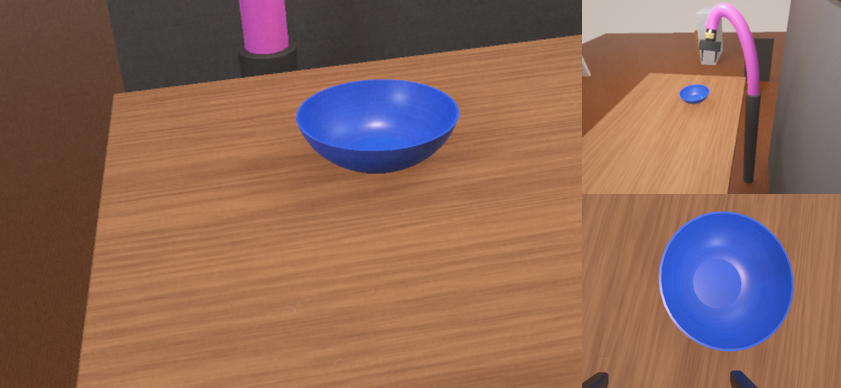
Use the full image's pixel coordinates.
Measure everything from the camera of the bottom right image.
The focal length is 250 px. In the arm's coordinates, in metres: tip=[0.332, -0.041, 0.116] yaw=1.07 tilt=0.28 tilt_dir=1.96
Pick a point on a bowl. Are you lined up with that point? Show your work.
Bowl: at (725, 281)
Spot straight below the gripper: (652, 340)
Offset right in the picture ≈ 0.108 m
Offset up in the picture ≈ 0.084 m
Picture right, in the arm's axes = (cos(yaw), sin(yaw)) = (cos(1.07), sin(1.07)) = (0.480, 0.877)
Picture up, in the arm's axes = (-sin(yaw), cos(yaw)) = (-0.877, 0.480)
Move = offset right × picture right + offset up × picture up = 0.108 × (0.480, 0.877) + 0.084 × (-0.877, 0.480) = (-0.022, 0.135) m
Goal = tip + move = (0.332, -0.041) + (-0.022, 0.135) = (0.310, 0.094) m
Length of the move = √((-0.022)² + 0.135²) = 0.137 m
Lined up (within 0.02 m)? 0.137 ≥ 0.02, so no
